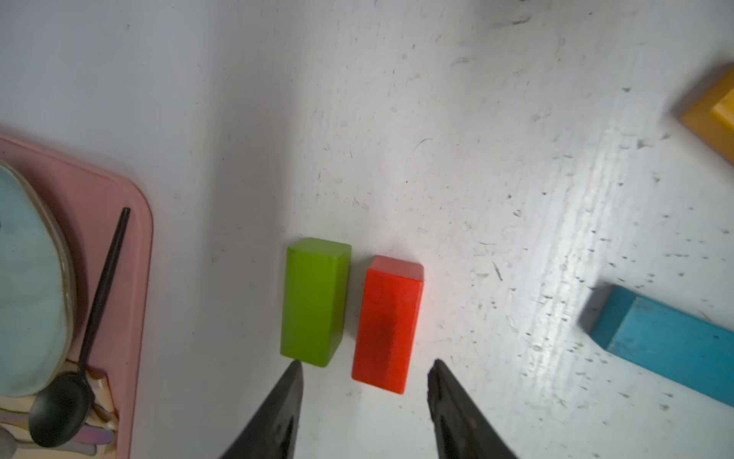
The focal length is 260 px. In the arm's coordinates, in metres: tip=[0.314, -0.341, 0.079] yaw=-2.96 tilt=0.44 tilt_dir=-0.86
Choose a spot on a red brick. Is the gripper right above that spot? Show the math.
Red brick: pixel (387, 324)
Where the gripper would land: (383, 321)
Error right in the image ≈ 0.002 m
Error up in the image ≈ -0.001 m
Image right, in the arm's axes = (cos(yaw), sin(yaw)) = (cos(-2.96), sin(-2.96)) = (-0.984, -0.181)
Image up, in the arm's axes = (-sin(yaw), cos(yaw)) = (0.181, -0.984)
Move = error right * image right + error up * image up = 0.002 * (-0.984, -0.181) + (-0.001) * (0.181, -0.984) = (-0.002, 0.001) m
Goal = tip + move = (0.314, -0.341) + (-0.002, 0.001) = (0.312, -0.340) m
Length of the move = sqrt((-0.002)^2 + 0.001^2) = 0.002 m
Lined up (within 0.02 m)? 0.002 < 0.02, so yes
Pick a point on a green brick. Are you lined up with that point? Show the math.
Green brick: pixel (314, 301)
Where the gripper would land: (383, 321)
Error right in the image ≈ -0.037 m
Error up in the image ≈ 0.007 m
Image right, in the arm's axes = (cos(yaw), sin(yaw)) = (cos(-2.96), sin(-2.96)) = (-0.984, -0.181)
Image up, in the arm's axes = (-sin(yaw), cos(yaw)) = (0.181, -0.984)
Move = error right * image right + error up * image up = -0.037 * (-0.984, -0.181) + 0.007 * (0.181, -0.984) = (0.038, 0.000) m
Goal = tip + move = (0.314, -0.341) + (0.038, 0.000) = (0.352, -0.341) m
Length of the move = sqrt(0.038^2 + 0.000^2) = 0.038 m
Lined up (within 0.02 m)? 0.038 >= 0.02, so no
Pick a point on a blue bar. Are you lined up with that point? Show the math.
Blue bar: pixel (667, 349)
Where the gripper would land: (383, 321)
Error right in the image ≈ 0.129 m
Error up in the image ≈ -0.006 m
Image right, in the arm's axes = (cos(yaw), sin(yaw)) = (cos(-2.96), sin(-2.96)) = (-0.984, -0.181)
Image up, in the arm's axes = (-sin(yaw), cos(yaw)) = (0.181, -0.984)
Move = error right * image right + error up * image up = 0.129 * (-0.984, -0.181) + (-0.006) * (0.181, -0.984) = (-0.128, -0.017) m
Goal = tip + move = (0.314, -0.341) + (-0.128, -0.017) = (0.186, -0.358) m
Length of the move = sqrt((-0.128)^2 + (-0.017)^2) = 0.129 m
Lined up (within 0.02 m)? 0.129 >= 0.02, so no
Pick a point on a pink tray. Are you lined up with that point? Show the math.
Pink tray: pixel (134, 239)
Where the gripper would land: (383, 321)
Error right in the image ≈ -0.200 m
Error up in the image ≈ 0.031 m
Image right, in the arm's axes = (cos(yaw), sin(yaw)) = (cos(-2.96), sin(-2.96)) = (-0.984, -0.181)
Image up, in the arm's axes = (-sin(yaw), cos(yaw)) = (0.181, -0.984)
Move = error right * image right + error up * image up = -0.200 * (-0.984, -0.181) + 0.031 * (0.181, -0.984) = (0.202, 0.006) m
Goal = tip + move = (0.314, -0.341) + (0.202, 0.006) = (0.516, -0.335) m
Length of the move = sqrt(0.202^2 + 0.006^2) = 0.202 m
Lined up (within 0.02 m)? 0.202 >= 0.02, so no
